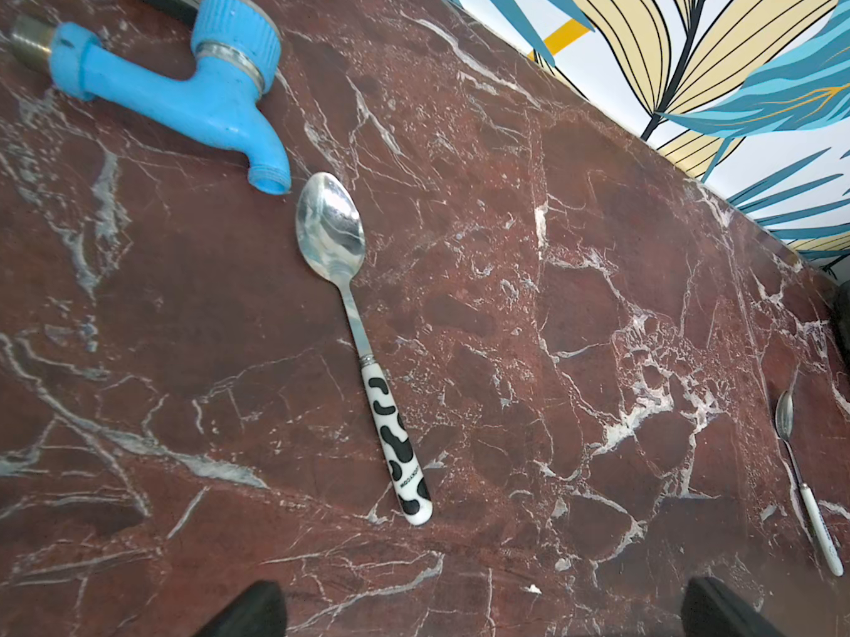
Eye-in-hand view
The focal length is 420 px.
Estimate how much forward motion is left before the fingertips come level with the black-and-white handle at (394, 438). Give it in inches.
4.6in ahead.
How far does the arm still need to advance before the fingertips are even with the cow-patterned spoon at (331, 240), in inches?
6.4in.
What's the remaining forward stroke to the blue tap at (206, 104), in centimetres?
That'd be 17.0cm.
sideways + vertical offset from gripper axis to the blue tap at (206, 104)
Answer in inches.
The sideways and vertical offset from the gripper's axis to the blue tap at (206, 104) is 5.2in to the left and 3.9in up.
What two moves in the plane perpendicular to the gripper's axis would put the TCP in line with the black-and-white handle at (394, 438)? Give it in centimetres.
The gripper should go 4.6cm to the left and 4.7cm down.
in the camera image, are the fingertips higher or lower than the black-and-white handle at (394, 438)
The fingertips are lower in the camera image.
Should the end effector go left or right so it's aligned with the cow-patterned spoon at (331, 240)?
Going by the photo, left.
